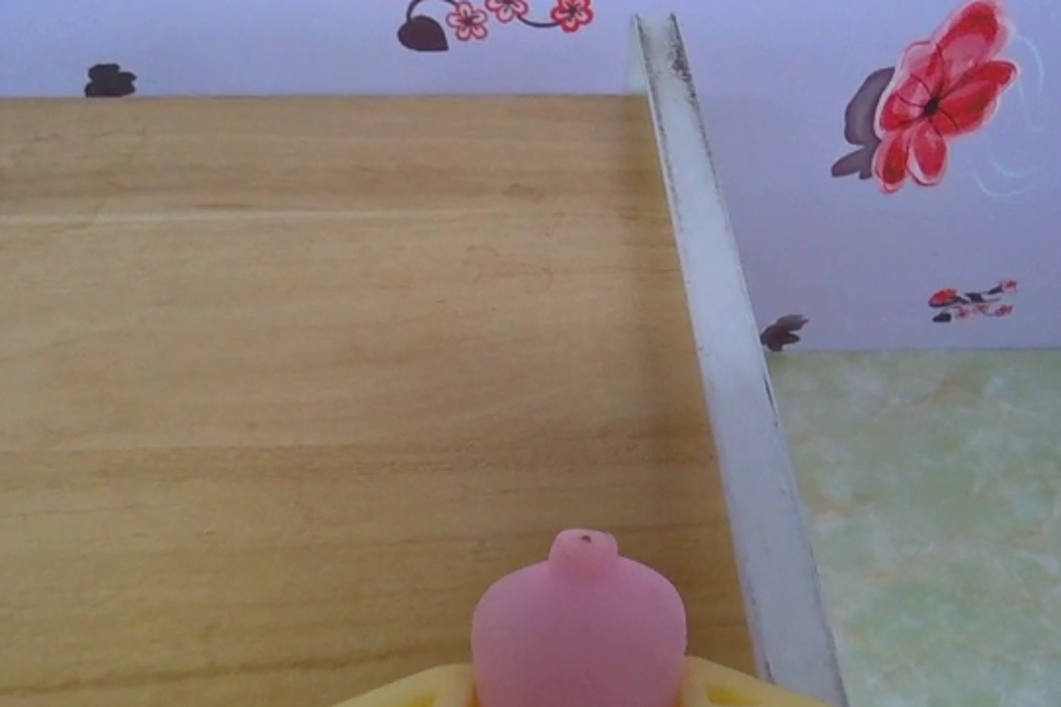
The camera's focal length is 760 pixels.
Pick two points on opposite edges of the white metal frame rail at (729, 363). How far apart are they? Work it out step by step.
Actual size ≈ 1.1 cm
Opposite edges: (701, 370), (762, 356)
Size in the image = √((762 − 701)² + (370 − 356)²) = 63 px
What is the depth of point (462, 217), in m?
0.195
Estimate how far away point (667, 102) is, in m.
0.184
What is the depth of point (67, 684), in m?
0.125
